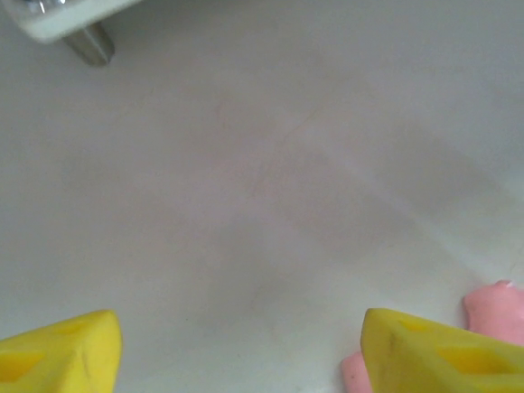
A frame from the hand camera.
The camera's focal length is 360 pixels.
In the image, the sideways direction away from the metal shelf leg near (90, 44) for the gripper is right.
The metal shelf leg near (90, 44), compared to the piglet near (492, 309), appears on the left side in the image.
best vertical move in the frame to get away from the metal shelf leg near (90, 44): down
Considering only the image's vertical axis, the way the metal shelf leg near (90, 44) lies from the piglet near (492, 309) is up.
